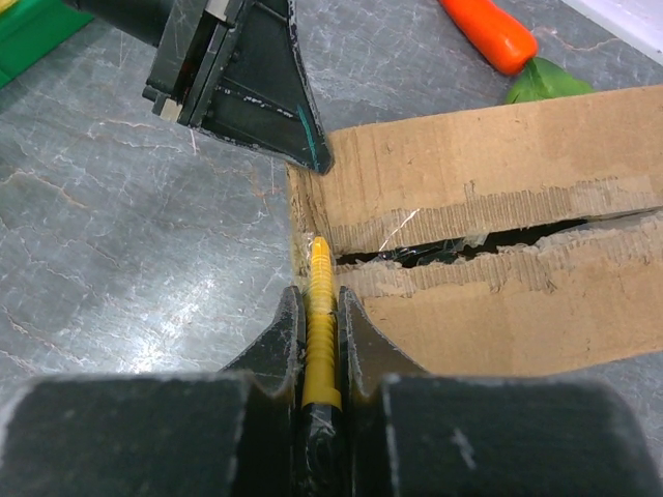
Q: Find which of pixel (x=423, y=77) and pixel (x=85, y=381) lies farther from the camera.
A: Pixel (x=423, y=77).
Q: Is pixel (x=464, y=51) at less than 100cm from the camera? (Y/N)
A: Y.
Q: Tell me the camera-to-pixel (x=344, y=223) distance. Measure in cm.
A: 23.2cm.
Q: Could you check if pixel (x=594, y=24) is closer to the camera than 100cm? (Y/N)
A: Y.
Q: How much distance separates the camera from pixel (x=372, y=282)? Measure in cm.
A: 21.4cm.
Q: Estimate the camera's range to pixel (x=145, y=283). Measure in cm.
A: 37.7cm.
